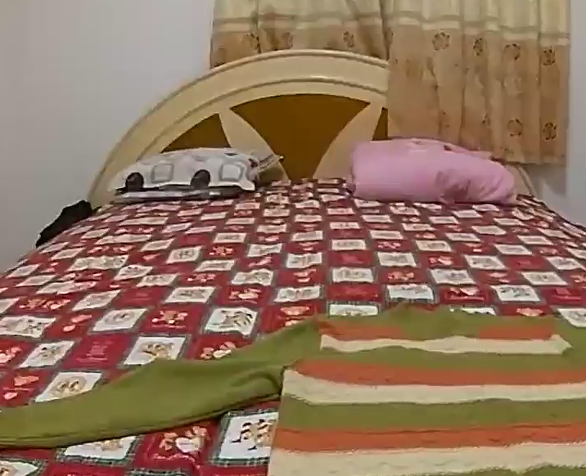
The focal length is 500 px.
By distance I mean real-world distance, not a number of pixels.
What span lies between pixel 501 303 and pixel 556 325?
115 millimetres

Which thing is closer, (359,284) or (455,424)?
(455,424)

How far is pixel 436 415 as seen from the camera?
1.504ft

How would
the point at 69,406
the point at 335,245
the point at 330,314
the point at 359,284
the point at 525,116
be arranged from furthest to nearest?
the point at 525,116 → the point at 335,245 → the point at 359,284 → the point at 330,314 → the point at 69,406

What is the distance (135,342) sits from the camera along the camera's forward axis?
2.265 feet

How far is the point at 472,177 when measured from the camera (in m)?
1.556

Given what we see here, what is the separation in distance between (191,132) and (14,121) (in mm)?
983

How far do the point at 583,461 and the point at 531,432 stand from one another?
64 mm

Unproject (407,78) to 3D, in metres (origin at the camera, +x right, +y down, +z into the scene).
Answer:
(0.441, -0.669, 1.953)

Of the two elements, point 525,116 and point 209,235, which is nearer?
point 209,235

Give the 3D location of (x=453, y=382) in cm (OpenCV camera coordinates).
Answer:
(17.9, 15.9, 52.1)

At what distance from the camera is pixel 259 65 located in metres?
2.037

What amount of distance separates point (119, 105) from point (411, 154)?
1.325 meters

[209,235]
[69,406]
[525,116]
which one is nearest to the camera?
[69,406]

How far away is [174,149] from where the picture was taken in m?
2.154

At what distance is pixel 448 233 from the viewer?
47.17 inches

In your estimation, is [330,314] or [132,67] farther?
[132,67]

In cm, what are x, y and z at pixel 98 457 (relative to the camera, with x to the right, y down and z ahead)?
(-20.2, 20.5, 43.9)

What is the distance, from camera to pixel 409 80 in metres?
1.953

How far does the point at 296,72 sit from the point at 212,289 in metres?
1.399

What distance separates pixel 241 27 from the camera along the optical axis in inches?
79.12

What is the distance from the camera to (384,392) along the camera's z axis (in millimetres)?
505

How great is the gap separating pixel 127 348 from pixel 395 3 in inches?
70.00
